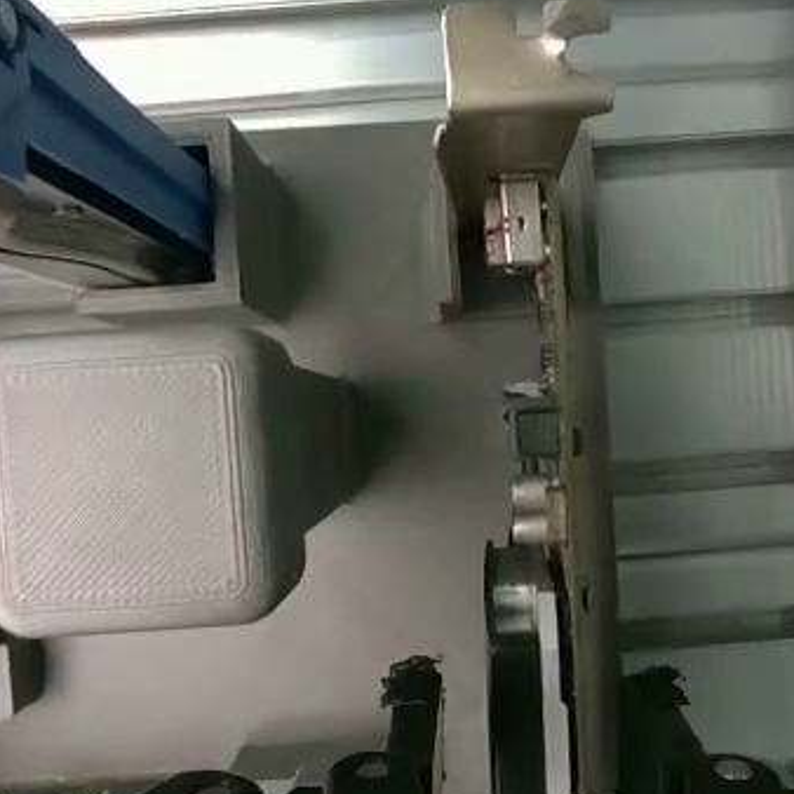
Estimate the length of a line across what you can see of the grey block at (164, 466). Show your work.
True size ≈ 2.8 cm
Opposite edges: (156, 331), (174, 627)
Size in pixels = √((174 − 156)² + (627 − 331)²) = 297 px
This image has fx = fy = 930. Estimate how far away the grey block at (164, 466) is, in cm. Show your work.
Distance = focal length × true size ÷ size in pixels = 930 × 2.8 ÷ 297 = 8.8 cm
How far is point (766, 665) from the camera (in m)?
0.23
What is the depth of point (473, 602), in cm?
22.7
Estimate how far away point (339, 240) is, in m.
0.23
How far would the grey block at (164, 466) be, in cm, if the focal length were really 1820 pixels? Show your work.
Distance = focal length × true size ÷ size in pixels = 1820 × 2.8 ÷ 297 = 17.2 cm
